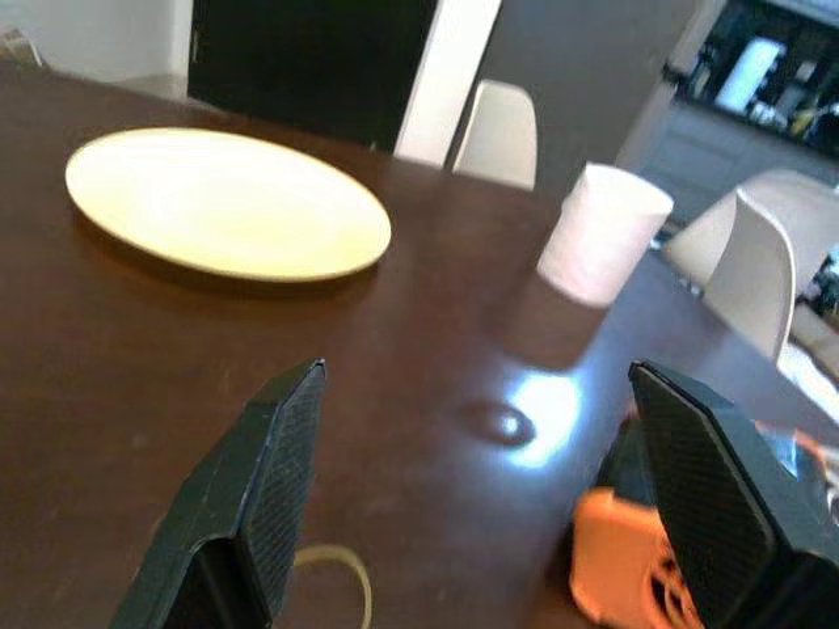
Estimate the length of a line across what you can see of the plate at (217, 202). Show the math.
True size ≈ 20.9 cm
Opposite edges: (65, 172), (389, 236)
Size in the image = √((389 - 65)² + (236 - 172)²) = 330 px
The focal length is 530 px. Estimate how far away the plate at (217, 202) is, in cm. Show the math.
Distance from the camera = focal length · true size / size in the image = 530 · 20.9 / 330 = 33.6 cm
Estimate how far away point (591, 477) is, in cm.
26.7
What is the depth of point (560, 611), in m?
0.20
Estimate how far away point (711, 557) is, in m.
0.08
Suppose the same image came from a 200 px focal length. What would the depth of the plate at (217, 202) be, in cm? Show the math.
Distance from the camera = focal length · true size / size in the image = 200 · 20.9 / 330 = 12.7 cm
